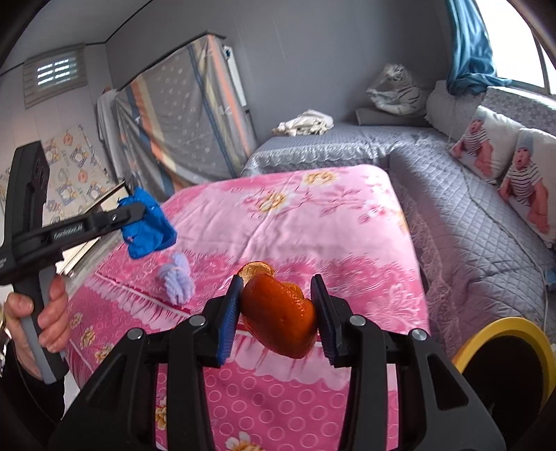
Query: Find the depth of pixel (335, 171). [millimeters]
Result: 562mm
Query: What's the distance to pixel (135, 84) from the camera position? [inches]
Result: 62.1in
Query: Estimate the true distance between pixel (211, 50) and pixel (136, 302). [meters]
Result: 1.992m
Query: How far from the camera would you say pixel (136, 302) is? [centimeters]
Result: 30.2cm
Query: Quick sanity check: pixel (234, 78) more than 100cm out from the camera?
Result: yes
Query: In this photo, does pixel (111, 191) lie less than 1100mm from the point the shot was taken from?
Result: no
